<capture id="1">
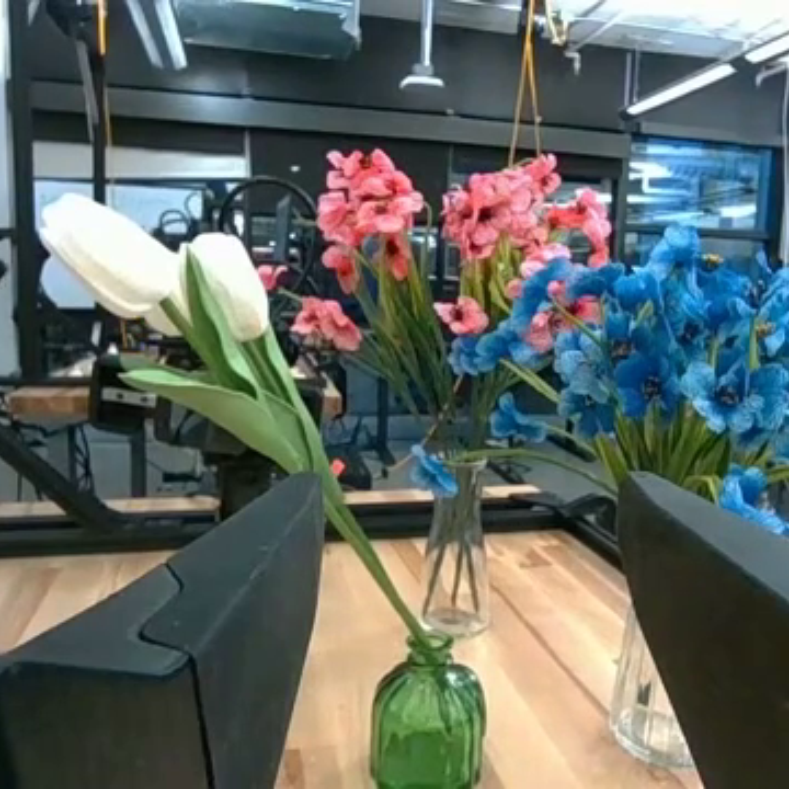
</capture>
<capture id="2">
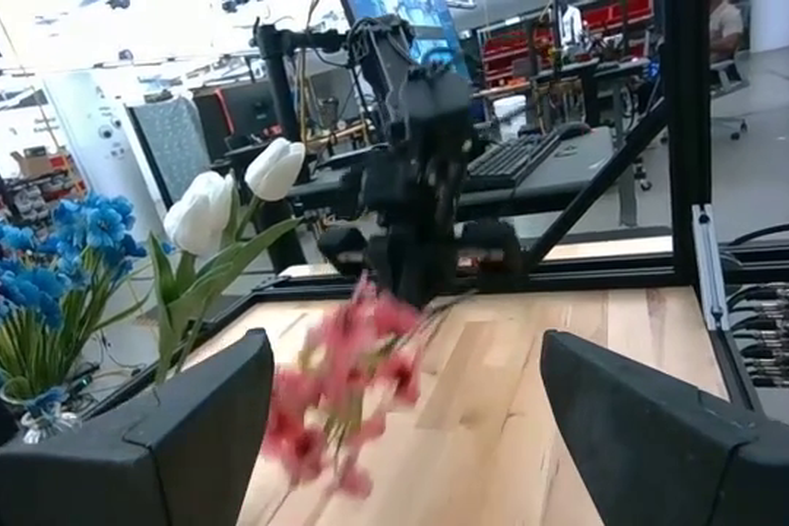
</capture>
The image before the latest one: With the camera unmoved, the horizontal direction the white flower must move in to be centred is right.
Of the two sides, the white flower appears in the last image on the left.
